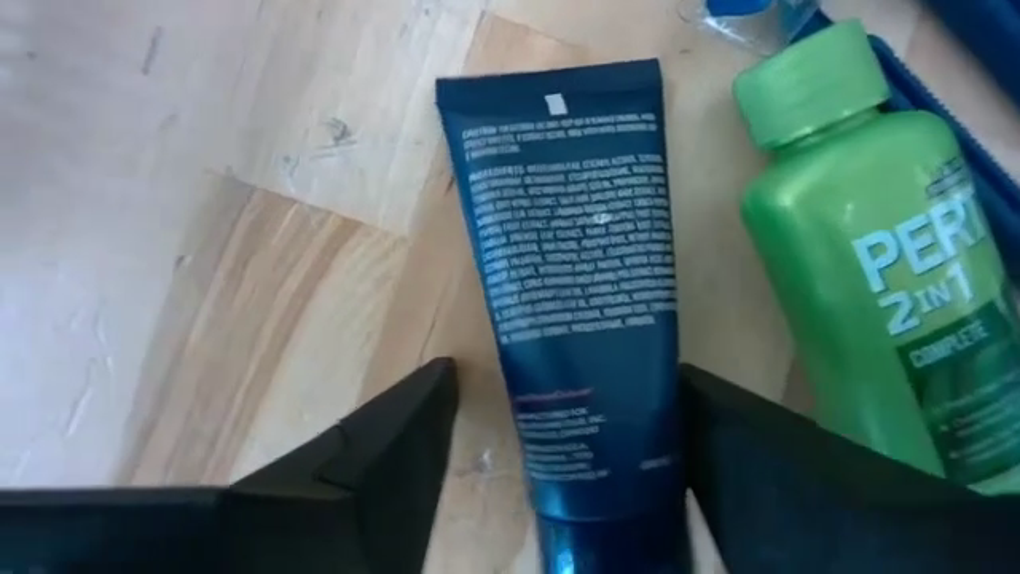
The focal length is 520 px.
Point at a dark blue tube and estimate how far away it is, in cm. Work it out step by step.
Pixel: (553, 133)
Edge pixels: (496, 331), (677, 314)
Apparent size = √((677 - 496)² + (331 - 314)²) = 182 px
Physical size ≈ 3.4 cm
Depth = focal length · physical size / apparent size = 520 · 3.4 / 182 = 9.7 cm
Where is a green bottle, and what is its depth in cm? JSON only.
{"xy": [863, 212], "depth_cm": 9.1}
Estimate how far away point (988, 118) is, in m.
0.12
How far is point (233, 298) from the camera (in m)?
0.12
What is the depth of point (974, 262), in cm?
9.1
